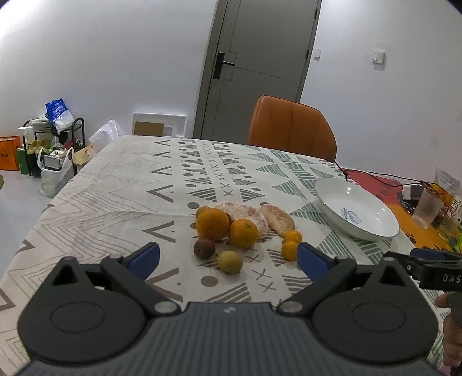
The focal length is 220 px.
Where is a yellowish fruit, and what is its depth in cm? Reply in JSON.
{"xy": [230, 263], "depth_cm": 23.2}
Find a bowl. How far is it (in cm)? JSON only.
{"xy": [348, 205], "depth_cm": 43.5}
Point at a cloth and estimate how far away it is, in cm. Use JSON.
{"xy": [140, 192], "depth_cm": 33.1}
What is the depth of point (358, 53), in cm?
102.5
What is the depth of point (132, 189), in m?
0.33
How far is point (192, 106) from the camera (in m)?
1.68
